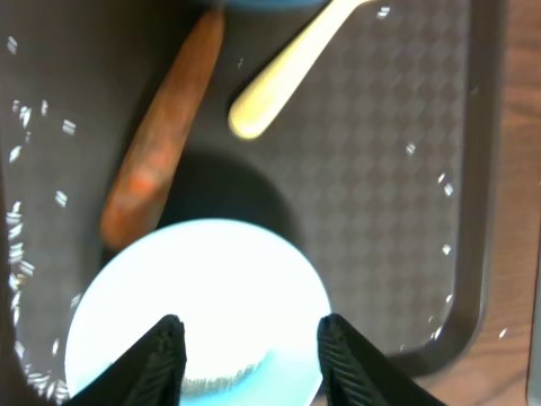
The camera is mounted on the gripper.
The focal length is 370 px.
Point (133, 181) has a depth from the camera of 16.7 cm.
For point (10, 276) versus point (382, 113), closer to the camera is point (10, 276).
The direct distance between point (10, 276) and point (133, 181) works out to 8.3 cm.
The photo places point (255, 299) at a depth of 21.1 cm.
As the crow flies, point (255, 299) to point (382, 113) is 13.7 cm.
Between point (486, 131) and point (286, 346), the distance is 19.0 cm.
